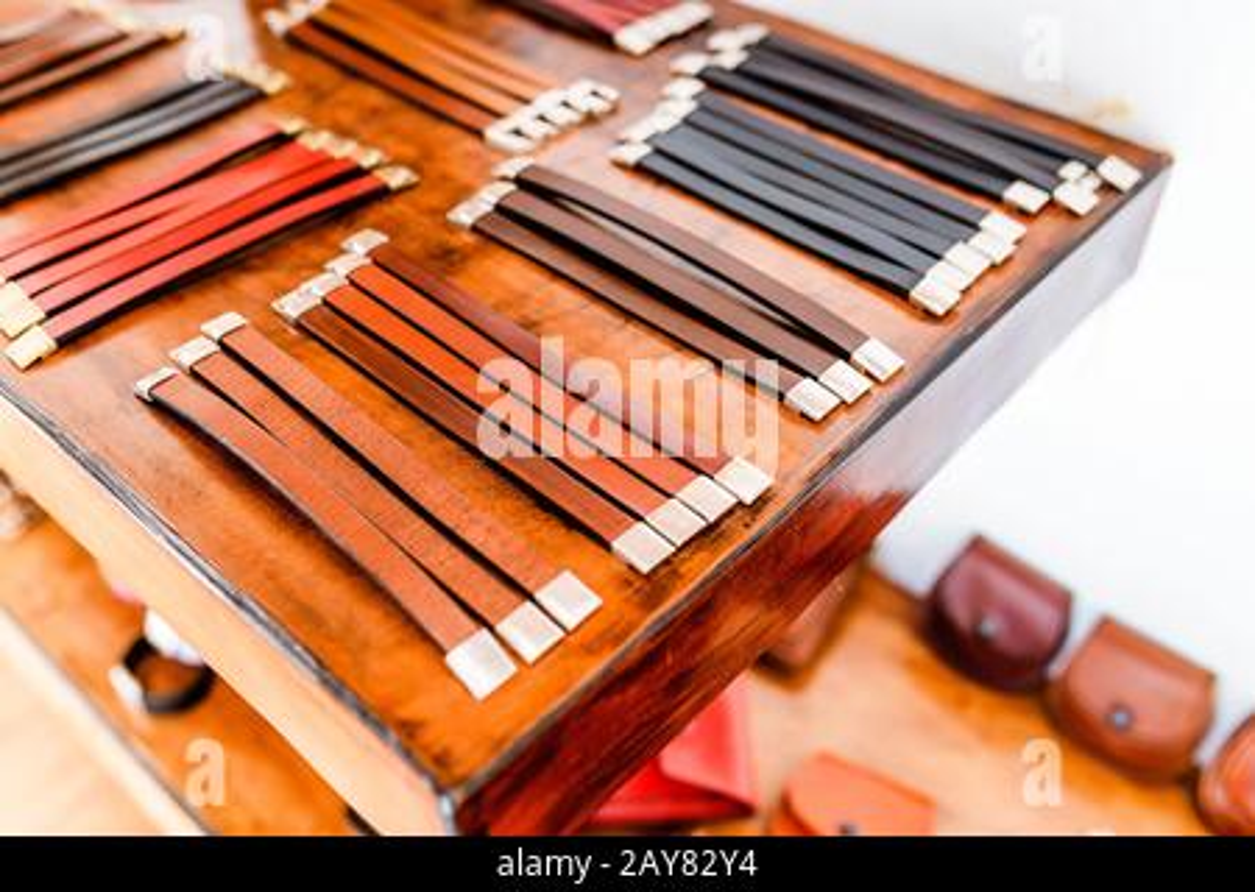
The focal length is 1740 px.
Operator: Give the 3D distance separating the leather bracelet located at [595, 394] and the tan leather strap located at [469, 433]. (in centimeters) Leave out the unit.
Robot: 5.0
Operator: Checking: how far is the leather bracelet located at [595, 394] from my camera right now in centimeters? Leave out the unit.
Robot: 62.6
